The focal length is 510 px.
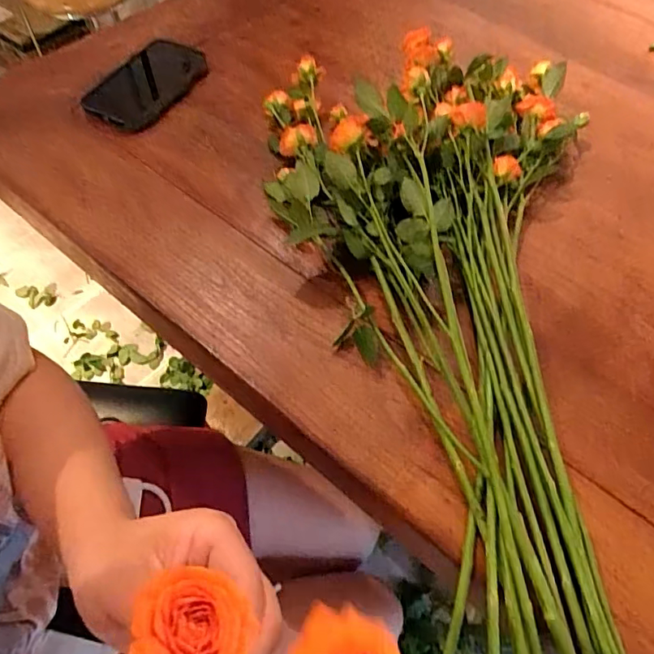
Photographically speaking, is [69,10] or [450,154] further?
[69,10]

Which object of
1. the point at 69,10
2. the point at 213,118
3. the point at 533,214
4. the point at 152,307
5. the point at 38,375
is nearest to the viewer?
the point at 38,375

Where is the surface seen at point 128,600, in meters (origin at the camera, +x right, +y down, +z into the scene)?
(-0.083, 0.115, 0.213)

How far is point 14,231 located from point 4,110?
102.6 cm

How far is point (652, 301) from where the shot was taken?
1.513ft

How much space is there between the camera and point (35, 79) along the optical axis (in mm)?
566

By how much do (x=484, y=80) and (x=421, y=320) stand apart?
27.4cm

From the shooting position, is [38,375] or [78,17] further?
[78,17]

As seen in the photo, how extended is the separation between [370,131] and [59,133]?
32.7 centimetres

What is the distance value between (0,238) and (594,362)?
1523 mm

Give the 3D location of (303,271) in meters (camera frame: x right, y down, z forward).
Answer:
(-0.022, -0.050, 0.457)

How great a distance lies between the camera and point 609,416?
40.5 centimetres

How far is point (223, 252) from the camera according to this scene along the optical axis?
463mm

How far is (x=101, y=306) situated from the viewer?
1264mm

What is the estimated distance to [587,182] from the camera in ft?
1.764

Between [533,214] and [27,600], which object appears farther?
[533,214]

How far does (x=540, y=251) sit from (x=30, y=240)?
1.409 meters

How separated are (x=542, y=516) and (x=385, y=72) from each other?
540 millimetres

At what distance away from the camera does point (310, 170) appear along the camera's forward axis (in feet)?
1.576

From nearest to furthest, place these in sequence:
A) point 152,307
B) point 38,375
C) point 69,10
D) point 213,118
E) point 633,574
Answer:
point 633,574
point 38,375
point 152,307
point 213,118
point 69,10

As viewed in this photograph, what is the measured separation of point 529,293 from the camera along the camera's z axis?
456 millimetres

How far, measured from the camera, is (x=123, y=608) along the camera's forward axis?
0.213 m

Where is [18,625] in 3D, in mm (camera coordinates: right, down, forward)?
(-206, 199, 338)
